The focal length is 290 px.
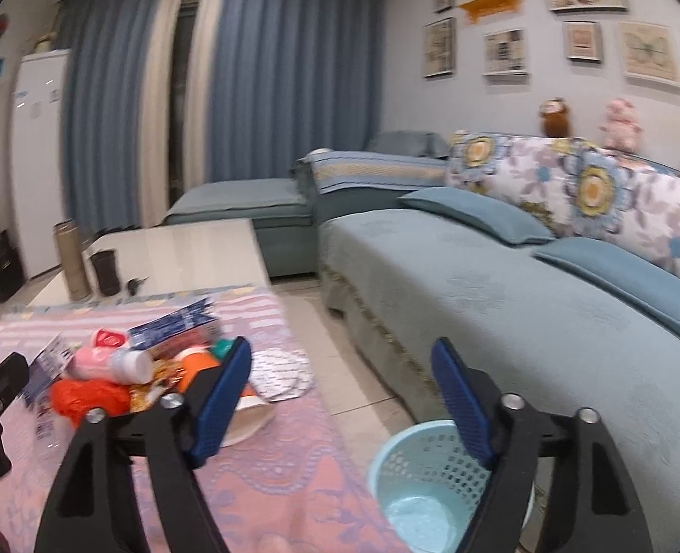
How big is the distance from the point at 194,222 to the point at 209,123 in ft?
4.11

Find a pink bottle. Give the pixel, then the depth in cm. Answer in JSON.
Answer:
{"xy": [109, 362], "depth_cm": 25.7}

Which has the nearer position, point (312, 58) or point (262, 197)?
point (262, 197)

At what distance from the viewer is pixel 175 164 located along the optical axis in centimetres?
203.1

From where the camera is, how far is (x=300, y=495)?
8.16 inches

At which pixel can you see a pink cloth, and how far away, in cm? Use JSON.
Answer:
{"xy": [270, 478], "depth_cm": 22.0}

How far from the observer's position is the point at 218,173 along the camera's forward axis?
82.01 inches

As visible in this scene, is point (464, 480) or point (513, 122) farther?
point (513, 122)

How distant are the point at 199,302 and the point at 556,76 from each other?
5.200ft

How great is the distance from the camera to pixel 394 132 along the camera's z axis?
78.65 inches

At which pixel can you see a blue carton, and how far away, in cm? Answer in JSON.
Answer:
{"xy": [173, 325], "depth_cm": 33.6}

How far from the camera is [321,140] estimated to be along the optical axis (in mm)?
2245

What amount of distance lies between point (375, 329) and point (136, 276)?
68.6 cm

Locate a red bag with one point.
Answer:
[90, 396]

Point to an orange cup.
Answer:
[199, 365]

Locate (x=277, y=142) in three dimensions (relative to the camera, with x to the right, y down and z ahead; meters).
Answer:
(-0.504, -1.073, 2.141)

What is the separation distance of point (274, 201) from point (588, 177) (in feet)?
4.31

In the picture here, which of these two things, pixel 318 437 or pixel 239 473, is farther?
pixel 318 437

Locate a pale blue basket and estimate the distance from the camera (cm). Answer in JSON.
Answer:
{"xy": [421, 488], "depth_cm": 49.5}

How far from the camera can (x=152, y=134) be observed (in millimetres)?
1727

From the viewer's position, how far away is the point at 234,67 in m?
1.77

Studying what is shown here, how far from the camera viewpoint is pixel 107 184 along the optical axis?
5.577 feet

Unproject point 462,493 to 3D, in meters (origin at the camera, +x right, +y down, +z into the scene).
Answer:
(0.250, 0.450, 0.441)
